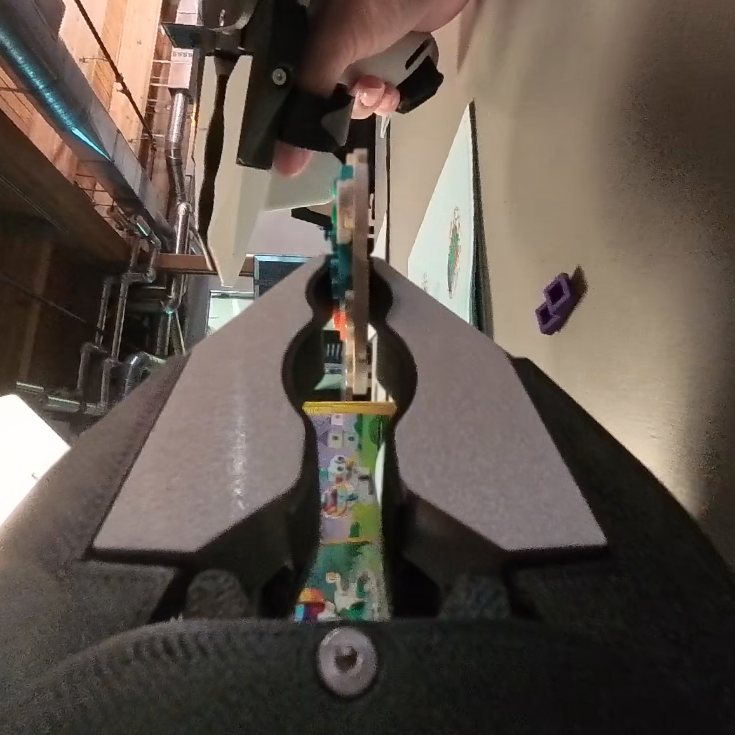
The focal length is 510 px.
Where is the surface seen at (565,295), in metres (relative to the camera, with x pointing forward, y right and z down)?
(0.129, 0.050, -0.019)

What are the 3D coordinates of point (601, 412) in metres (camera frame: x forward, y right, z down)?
(0.119, 0.053, 0.009)

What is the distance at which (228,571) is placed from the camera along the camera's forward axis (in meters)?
0.067

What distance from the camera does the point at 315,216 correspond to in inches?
110.71

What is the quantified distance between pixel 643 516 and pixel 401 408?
0.049 metres

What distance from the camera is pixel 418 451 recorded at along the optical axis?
79mm

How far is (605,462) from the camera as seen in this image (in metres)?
0.079

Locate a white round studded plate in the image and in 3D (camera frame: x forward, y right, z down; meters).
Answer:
[357, 230], at (0.114, -0.002, -0.032)

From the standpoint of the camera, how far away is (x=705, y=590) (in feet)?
0.211

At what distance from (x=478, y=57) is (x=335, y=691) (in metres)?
0.244

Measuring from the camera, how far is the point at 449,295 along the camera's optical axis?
254mm

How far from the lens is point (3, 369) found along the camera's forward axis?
383.8 centimetres

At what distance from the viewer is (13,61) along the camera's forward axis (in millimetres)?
2787

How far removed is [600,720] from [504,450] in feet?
0.115
